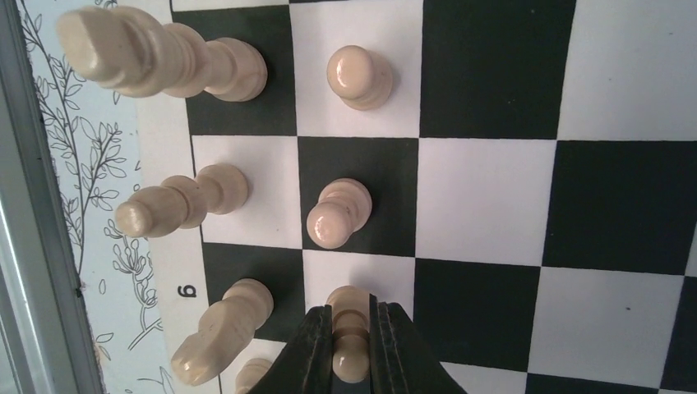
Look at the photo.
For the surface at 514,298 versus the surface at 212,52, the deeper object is the surface at 514,298.
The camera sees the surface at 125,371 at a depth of 15.0 cm.
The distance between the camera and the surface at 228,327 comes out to 10.1 cm.
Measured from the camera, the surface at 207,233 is 12.4 cm away.
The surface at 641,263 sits 9.9 cm from the camera.
